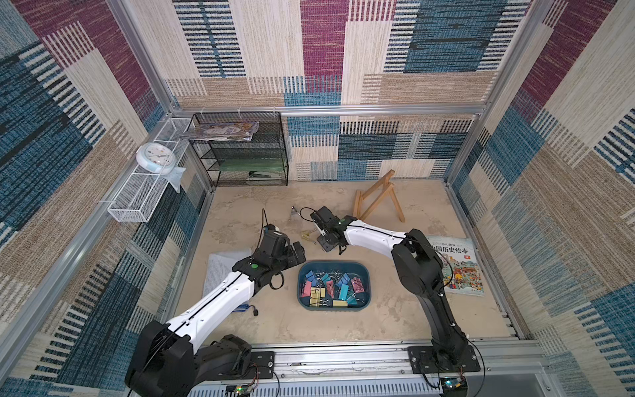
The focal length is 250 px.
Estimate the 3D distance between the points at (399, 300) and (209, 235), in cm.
78.6
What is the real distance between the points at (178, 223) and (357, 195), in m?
0.744
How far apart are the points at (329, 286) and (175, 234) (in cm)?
63.2
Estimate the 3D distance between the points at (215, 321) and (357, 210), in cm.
70.4
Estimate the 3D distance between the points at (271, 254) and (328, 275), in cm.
33.7
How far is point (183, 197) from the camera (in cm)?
104.2
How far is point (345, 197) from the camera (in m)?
1.159
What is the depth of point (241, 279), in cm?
55.8
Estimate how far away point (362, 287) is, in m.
0.886
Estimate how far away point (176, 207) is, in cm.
98.6
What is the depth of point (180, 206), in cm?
101.5
